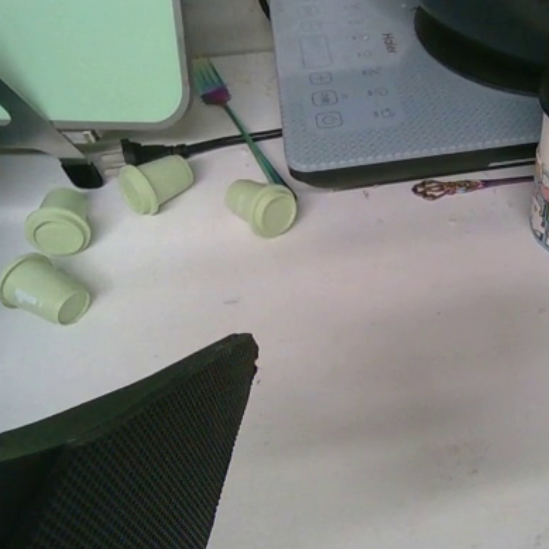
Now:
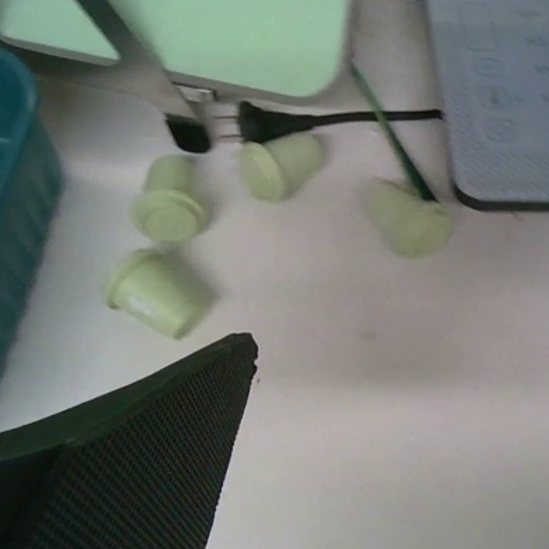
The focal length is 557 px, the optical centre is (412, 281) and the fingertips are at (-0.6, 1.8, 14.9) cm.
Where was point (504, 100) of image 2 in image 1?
[333, 99]
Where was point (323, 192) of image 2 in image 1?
[196, 202]
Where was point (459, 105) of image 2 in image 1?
[294, 108]
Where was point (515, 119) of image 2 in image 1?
[342, 110]
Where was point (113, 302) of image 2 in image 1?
[5, 299]
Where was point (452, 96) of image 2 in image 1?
[289, 103]
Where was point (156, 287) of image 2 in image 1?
[38, 279]
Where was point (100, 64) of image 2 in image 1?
out of view
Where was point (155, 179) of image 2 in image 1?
[46, 203]
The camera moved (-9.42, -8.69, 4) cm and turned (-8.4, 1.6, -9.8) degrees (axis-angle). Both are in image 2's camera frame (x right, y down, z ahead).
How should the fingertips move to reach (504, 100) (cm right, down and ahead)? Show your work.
In image 1: (333, 99)
Lens distortion: small
Corrected for the turn = (333, 99) rotated by (8.4, -1.6, 9.8) degrees = (353, -10)
Disparity in x = 353 - 504 = -151 px
Pixels from centre = 353 - 412 = -59 px
Depth = (focal length * move right - pixels from centre * move ahead) / disparity = (557 * (-9.42) - (-59) * 4) / (-151) = (-5246.94 - (-236)) / (-151) = -5010.94 / (-151) = 33.2 cm
Right of the camera = (x - centre x) * depth / focal length = (504 - 412) * 33.2 / 557 = 5.5 cm
Down from the camera = (y - centre y) * depth / focal length = (100 - 281) * 33.2 / 557 = -10.8 cm
From the fingertips = (right, down, depth) - fingertips = (5.5, -10.8, 33.2) - (-0.6, 1.8, 14.9) = (6.1, -12.6, 18.3) cm
Would the fingertips close on that exact spot? no
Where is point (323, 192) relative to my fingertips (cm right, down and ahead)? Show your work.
In image 1: (196, 202)
Lens distortion: small
Corrected for the turn = (196, 202) rotated by (8.4, -1.6, 9.8) degrees = (194, 76)
Disparity in x = 194 - 323 = -129 px
Pixels from centre = 194 - 412 = -218 px
Depth = (focal length * move right - pixels from centre * move ahead) / disparity = (557 * (-9.42) - (-218) * 4) / (-129) = (-5246.94 - (-872)) / (-129) = -4374.94 / (-129) = 33.9 cm
Right of the camera = (x - centre x) * depth / focal length = (323 - 412) * 33.9 / 557 = -5.4 cm
Down from the camera = (y - centre y) * depth / focal length = (192 - 281) * 33.9 / 557 = -5.4 cm
From the fingertips = (right, down, depth) - fingertips = (-5.4, -5.4, 33.9) - (-0.6, 1.8, 14.9) = (-4.8, -7.2, 19.0) cm
Would the fingertips close on that exact spot? no
